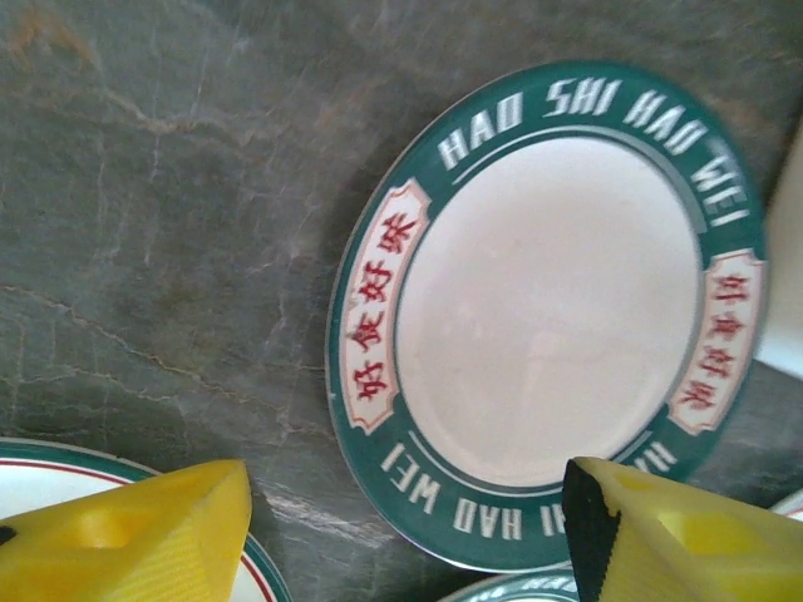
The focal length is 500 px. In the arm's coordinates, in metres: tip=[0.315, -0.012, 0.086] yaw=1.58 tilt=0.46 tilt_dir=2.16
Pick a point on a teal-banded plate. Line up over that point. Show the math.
Teal-banded plate: pixel (547, 300)
Where the gripper would land: (329, 386)
Error right in the image ≈ 0.085 m
Error up in the image ≈ 0.015 m
Image right, in the arm's axes = (cos(yaw), sin(yaw)) = (cos(1.58), sin(1.58)) = (-0.009, 1.000)
Image up, in the arm's axes = (-sin(yaw), cos(yaw)) = (-1.000, -0.009)
Move = error right · image right + error up · image up = 0.085 · (-0.009, 1.000) + 0.015 · (-1.000, -0.009) = (-0.016, 0.085) m
New position = tip + move = (0.315, -0.012) + (-0.016, 0.085) = (0.299, 0.073) m
Distance to move = √((-0.016)² + 0.085²) = 0.086 m
Already lined up (within 0.02 m)? 0.086 ≥ 0.02, so no
